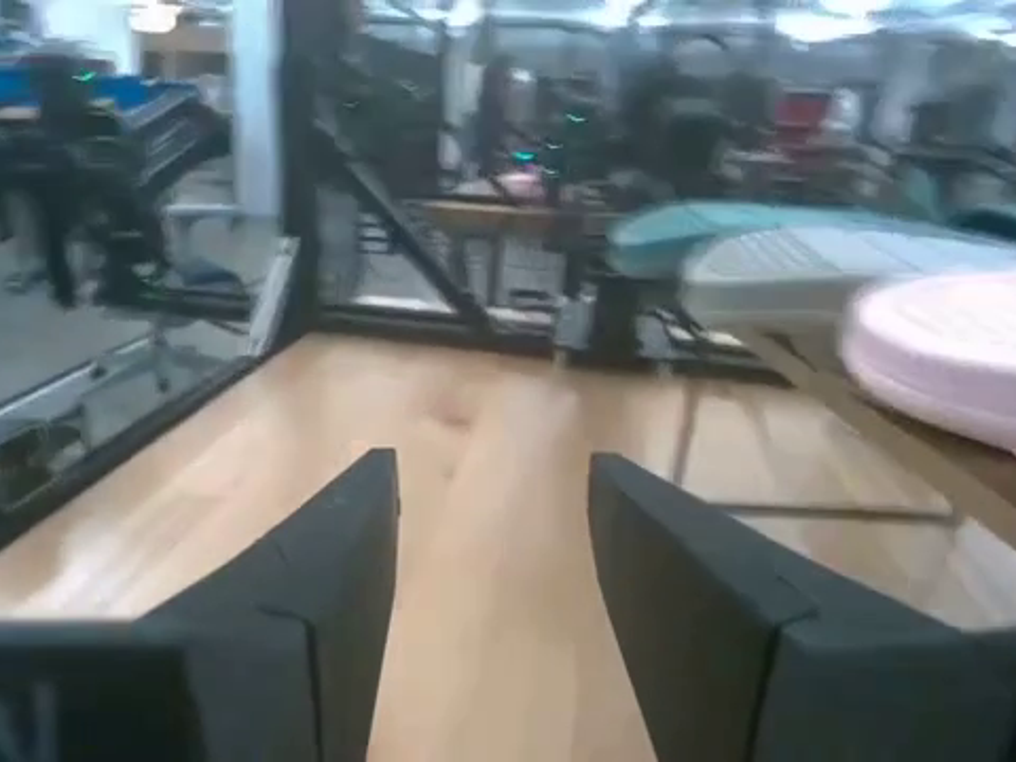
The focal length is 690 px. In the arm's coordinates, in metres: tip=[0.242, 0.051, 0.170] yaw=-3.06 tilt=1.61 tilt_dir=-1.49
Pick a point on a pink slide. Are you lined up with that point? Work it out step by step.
Pink slide: at (978, 348)
Spot straight below the gripper: below the picture
Error right in the picture ≈ 0.118 m
Error up in the picture ≈ 0.059 m
Picture right, in the arm's axes = (cos(yaw), sin(yaw)) = (cos(-3.06), sin(-3.06)) = (-0.997, -0.082)
Picture up, in the arm's axes = (-sin(yaw), cos(yaw)) = (0.082, -0.997)
Move = error right * picture right + error up * picture up = 0.118 * (-0.997, -0.082) + 0.059 * (0.082, -0.997) = (-0.113, -0.068) m
Goal = tip + move = (0.242, 0.051) + (-0.113, -0.068) = (0.129, -0.017) m
Distance to move = sqrt((-0.113)^2 + (-0.068)^2) = 0.132 m
Lined up (within 0.02 m)? 0.132 >= 0.02, so no
